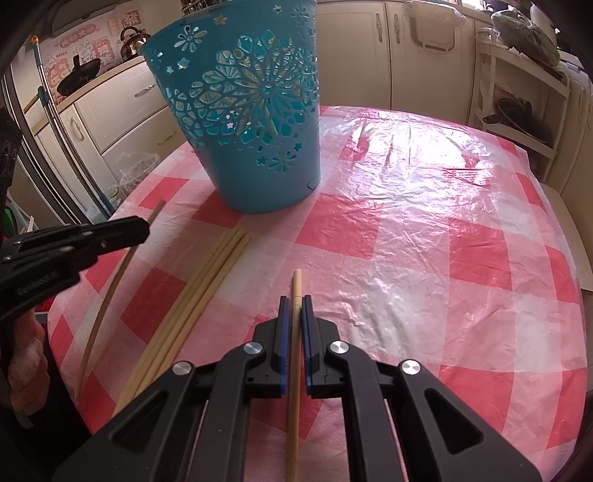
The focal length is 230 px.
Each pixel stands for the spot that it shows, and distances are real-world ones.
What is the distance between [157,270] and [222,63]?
16.2 centimetres

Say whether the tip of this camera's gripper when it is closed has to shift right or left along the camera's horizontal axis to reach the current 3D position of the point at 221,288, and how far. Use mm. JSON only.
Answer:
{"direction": "left", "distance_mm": 53}

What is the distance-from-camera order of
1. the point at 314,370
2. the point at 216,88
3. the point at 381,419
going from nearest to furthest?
the point at 381,419, the point at 314,370, the point at 216,88

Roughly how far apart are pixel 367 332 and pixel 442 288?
0.056 m

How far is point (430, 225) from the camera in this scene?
151 mm

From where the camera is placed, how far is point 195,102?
0.104 m

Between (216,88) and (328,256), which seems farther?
(328,256)

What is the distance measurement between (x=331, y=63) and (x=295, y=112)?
1008 millimetres

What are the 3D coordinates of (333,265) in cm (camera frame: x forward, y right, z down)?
(14.7, 2.3, 1.1)

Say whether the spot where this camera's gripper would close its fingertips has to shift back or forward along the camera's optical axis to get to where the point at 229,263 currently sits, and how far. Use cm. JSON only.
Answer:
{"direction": "forward", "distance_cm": 3.1}

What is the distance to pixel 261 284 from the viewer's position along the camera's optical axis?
0.146 m

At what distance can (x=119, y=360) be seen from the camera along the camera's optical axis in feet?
0.388

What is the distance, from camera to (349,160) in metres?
0.217

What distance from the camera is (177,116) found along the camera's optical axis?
121 millimetres

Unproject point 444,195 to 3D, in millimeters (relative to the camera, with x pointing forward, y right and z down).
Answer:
(167, 130, -47)

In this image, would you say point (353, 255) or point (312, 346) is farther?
point (353, 255)

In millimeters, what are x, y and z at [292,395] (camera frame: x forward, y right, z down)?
(98, -2, 74)

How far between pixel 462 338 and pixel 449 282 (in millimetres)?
38

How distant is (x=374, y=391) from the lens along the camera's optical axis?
0.054 m

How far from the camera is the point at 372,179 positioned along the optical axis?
0.193 m

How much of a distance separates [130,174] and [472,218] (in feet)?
3.960

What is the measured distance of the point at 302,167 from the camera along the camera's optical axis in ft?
0.547

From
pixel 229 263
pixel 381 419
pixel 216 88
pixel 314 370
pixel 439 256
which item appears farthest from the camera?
pixel 229 263

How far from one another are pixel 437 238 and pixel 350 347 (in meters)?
0.116

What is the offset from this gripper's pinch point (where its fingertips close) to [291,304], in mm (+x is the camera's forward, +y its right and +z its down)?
(4, -4, -4)

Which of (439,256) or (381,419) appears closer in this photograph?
(381,419)

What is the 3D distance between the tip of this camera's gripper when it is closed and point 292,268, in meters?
0.031
